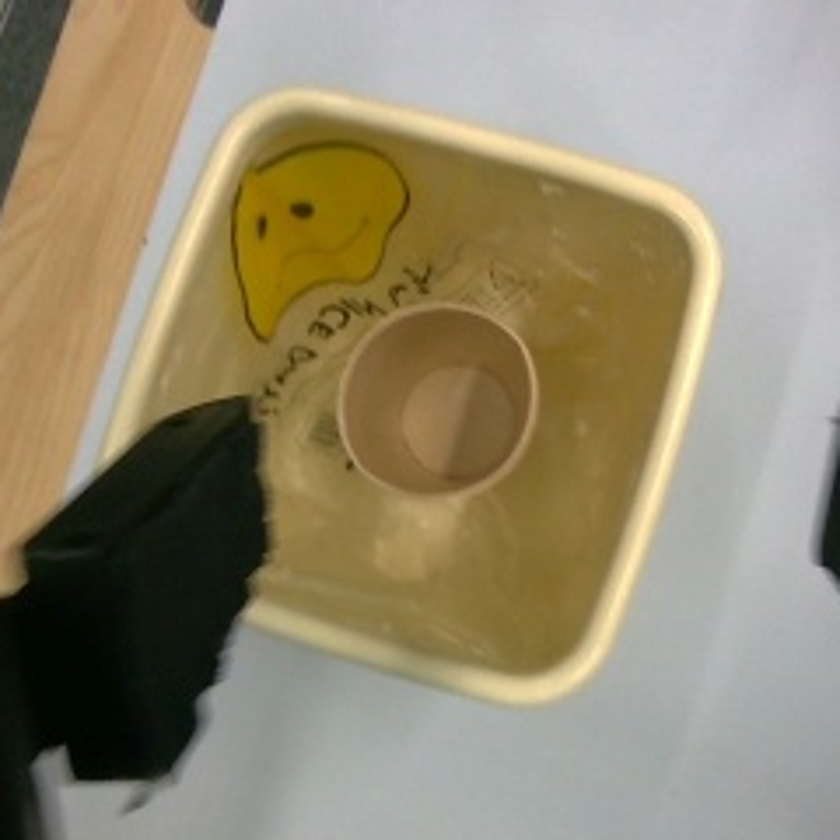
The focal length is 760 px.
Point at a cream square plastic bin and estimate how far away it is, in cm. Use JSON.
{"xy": [372, 208], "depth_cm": 27.5}
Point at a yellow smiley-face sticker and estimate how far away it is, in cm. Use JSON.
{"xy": [320, 201], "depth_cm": 26.3}
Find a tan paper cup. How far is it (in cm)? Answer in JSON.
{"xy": [439, 390], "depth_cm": 35.9}
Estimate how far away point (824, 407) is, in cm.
35.0
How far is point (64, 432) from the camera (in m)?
0.40
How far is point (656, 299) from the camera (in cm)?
25.8
